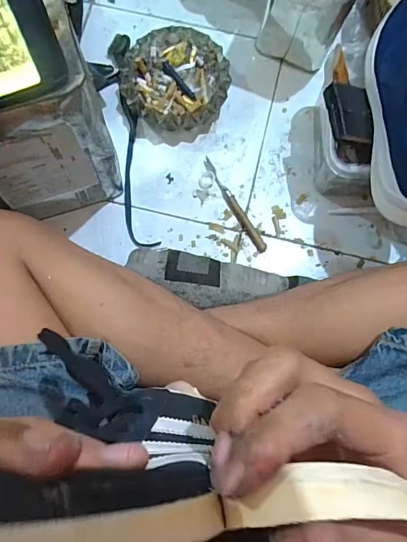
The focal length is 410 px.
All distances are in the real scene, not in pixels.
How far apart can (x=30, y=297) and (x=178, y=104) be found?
1.162 feet

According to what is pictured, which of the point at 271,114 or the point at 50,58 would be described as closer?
the point at 50,58

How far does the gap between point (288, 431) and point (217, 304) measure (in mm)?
372

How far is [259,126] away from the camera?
601 millimetres

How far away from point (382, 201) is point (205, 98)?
279 millimetres

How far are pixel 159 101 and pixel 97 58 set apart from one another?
123 mm

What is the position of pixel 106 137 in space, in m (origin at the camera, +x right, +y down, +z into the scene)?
(-0.105, -0.144, 0.444)

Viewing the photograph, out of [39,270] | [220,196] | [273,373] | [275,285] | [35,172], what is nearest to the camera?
[273,373]

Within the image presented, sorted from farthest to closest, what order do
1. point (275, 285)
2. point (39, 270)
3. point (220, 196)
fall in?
1. point (220, 196)
2. point (275, 285)
3. point (39, 270)

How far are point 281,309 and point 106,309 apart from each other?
0.645ft

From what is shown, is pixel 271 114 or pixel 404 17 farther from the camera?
pixel 271 114

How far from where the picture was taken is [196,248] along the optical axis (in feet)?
1.839

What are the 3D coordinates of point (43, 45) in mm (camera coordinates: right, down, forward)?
(-128, -180, 329)

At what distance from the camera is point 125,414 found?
0.655ft

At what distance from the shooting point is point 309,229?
0.578 metres

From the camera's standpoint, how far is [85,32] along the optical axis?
0.611 m

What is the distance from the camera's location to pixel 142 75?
0.586m

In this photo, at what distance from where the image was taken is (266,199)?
58.0 centimetres

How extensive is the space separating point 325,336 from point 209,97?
0.362 meters

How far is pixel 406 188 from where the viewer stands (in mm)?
423

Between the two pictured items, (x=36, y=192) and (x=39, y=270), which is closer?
(x=39, y=270)

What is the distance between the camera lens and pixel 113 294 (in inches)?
15.44

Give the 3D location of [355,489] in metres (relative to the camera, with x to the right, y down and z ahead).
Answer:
(0.049, 0.071, 0.131)
